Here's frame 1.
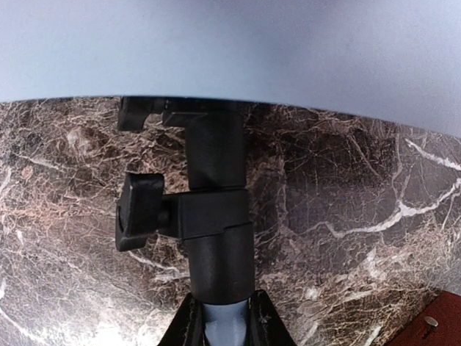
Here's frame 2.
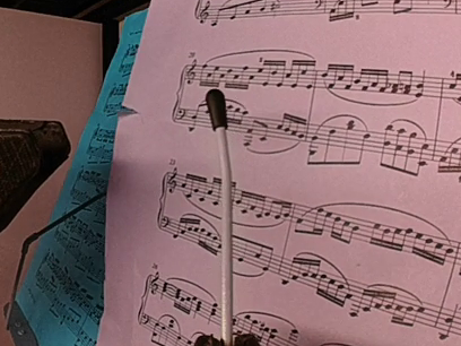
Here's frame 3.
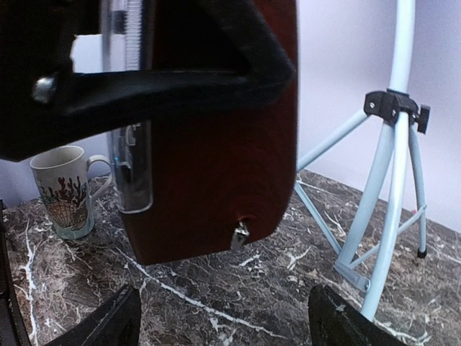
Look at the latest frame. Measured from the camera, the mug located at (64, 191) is 31.2 centimetres away.
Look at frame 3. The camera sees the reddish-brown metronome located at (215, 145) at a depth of 8.8 centimetres.
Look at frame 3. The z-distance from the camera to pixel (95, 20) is 9.3 centimetres.
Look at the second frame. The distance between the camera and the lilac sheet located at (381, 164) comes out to 10.9 centimetres.
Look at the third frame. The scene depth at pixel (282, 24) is 6.4 centimetres.
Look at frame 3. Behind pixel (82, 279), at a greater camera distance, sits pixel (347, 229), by 14.3 centimetres.
